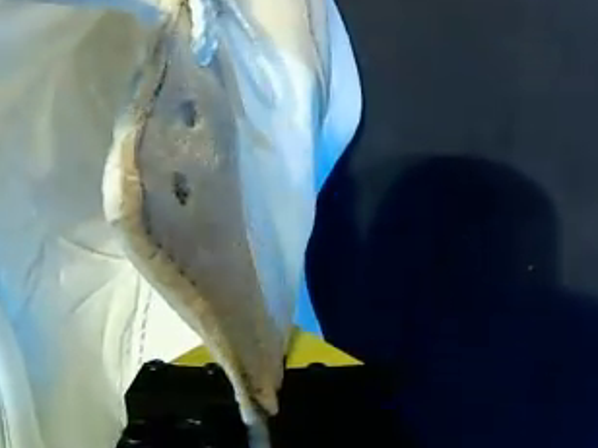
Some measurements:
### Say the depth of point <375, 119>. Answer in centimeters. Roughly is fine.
I'd say 15 cm.

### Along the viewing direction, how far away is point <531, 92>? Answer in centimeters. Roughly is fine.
It's 14 cm away.

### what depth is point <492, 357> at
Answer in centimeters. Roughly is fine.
About 14 cm.

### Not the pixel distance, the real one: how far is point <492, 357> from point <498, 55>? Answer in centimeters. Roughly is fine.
Looks like 12 cm.

